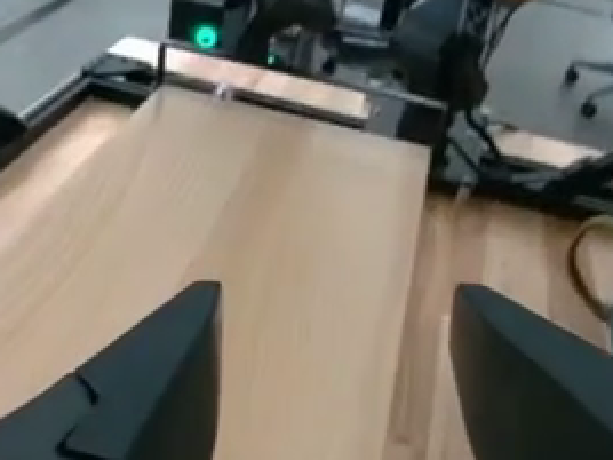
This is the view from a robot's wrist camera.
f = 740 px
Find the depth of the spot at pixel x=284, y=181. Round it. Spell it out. Forty-five centimetres.
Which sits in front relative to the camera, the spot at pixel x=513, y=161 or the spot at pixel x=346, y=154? The spot at pixel x=346, y=154.
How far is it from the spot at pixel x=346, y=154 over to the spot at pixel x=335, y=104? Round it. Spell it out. Eight centimetres.
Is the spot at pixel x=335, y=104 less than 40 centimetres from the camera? No.
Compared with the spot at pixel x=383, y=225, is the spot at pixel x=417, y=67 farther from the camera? Yes.
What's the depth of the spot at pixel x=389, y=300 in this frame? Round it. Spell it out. Thirty-seven centimetres.
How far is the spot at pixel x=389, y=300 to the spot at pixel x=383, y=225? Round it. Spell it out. Seven centimetres.
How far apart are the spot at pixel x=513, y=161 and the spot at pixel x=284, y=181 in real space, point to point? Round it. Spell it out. Forty-three centimetres.
